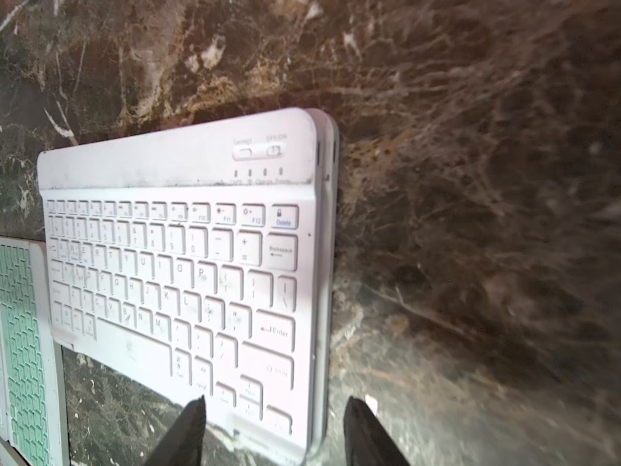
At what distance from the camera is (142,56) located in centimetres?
17.3

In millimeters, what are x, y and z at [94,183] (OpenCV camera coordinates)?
(-148, -32, 183)

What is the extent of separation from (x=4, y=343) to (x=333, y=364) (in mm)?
403

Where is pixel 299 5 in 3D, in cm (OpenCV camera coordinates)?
(-0.6, -9.1, 13.0)

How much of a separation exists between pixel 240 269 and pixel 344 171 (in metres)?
0.063

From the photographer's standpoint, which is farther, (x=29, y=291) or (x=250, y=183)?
(x=29, y=291)

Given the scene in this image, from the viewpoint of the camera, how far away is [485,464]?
4.36 inches

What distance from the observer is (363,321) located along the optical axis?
125 mm

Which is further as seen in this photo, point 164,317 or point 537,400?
point 164,317

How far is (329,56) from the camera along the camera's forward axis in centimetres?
12.6

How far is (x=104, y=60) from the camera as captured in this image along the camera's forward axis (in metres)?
0.189

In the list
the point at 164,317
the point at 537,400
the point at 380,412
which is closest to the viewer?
the point at 537,400

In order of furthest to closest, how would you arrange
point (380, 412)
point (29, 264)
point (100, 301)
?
point (29, 264), point (100, 301), point (380, 412)

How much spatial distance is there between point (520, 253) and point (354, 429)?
0.246ft

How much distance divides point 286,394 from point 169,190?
0.116 meters

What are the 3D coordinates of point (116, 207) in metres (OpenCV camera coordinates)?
(-0.125, -0.015, 0.173)

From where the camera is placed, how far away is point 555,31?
9.9cm

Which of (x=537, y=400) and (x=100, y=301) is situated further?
(x=100, y=301)

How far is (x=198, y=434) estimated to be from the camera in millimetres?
77

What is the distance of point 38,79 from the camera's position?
8.98 inches

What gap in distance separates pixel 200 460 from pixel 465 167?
0.411 ft

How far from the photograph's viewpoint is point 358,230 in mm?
125

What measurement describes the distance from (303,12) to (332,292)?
11.4 centimetres
